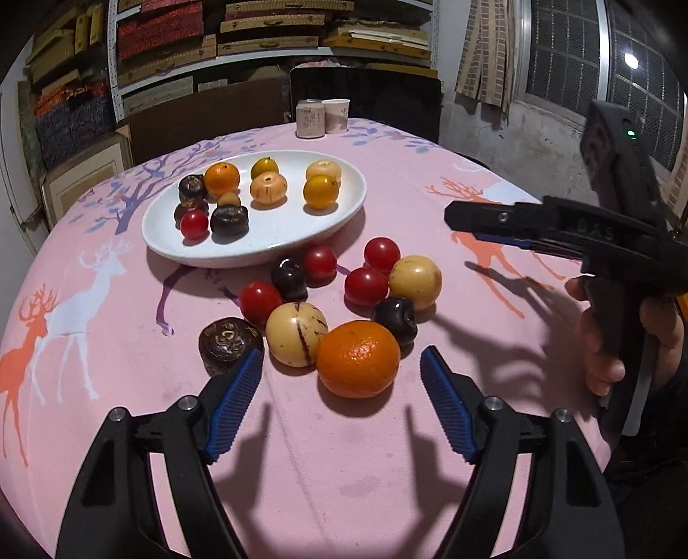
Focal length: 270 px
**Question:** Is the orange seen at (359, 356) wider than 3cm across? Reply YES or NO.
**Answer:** YES.

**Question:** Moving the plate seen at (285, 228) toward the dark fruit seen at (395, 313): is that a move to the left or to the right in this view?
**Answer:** Right.

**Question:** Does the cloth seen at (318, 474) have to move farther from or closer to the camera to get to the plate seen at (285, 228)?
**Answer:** Farther.

